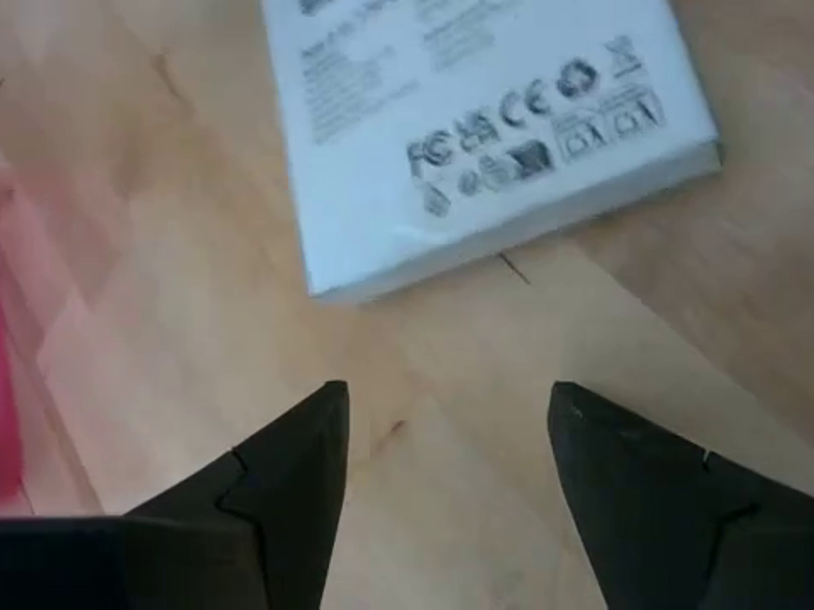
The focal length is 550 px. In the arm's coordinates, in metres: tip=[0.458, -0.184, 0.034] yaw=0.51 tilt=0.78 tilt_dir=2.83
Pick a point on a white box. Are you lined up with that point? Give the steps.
White box: pixel (492, 117)
Going straight down, the gripper lands at: (478, 407)
Error right in the image ≈ 0.016 m
Error up in the image ≈ 0.052 m
Image right, in the arm's axes = (cos(yaw), sin(yaw)) = (cos(0.51), sin(0.51)) = (0.873, 0.488)
Image up, in the arm's axes = (-sin(yaw), cos(yaw)) = (-0.488, 0.873)
Move = error right · image right + error up · image up = 0.016 · (0.873, 0.488) + 0.052 · (-0.488, 0.873) = (-0.011, 0.053) m
Goal = tip + move = (0.458, -0.184) + (-0.011, 0.053) = (0.447, -0.131) m
Length of the move = √((-0.011)² + 0.053²) = 0.054 m
Lined up (within 0.02 m)? 0.054 ≥ 0.02, so no
